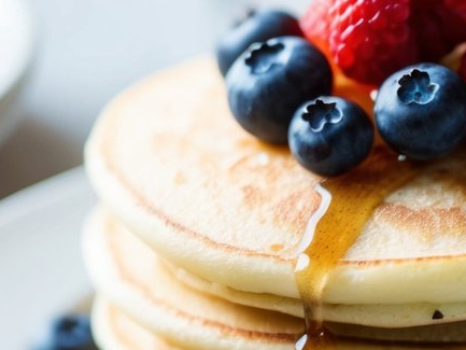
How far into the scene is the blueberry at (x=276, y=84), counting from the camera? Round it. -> The blueberry at (x=276, y=84) lies at roughly 0.34 m from the camera.
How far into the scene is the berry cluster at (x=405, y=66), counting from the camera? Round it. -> The berry cluster at (x=405, y=66) lies at roughly 0.34 m from the camera.
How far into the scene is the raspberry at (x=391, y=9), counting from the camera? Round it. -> The raspberry at (x=391, y=9) lies at roughly 0.34 m from the camera.
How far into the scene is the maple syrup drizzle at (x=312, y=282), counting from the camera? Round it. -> The maple syrup drizzle at (x=312, y=282) lies at roughly 0.32 m from the camera.
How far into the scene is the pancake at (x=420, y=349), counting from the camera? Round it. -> The pancake at (x=420, y=349) lies at roughly 0.32 m from the camera.
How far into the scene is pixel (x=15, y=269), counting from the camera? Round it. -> Pixel (x=15, y=269) lies at roughly 0.40 m from the camera.
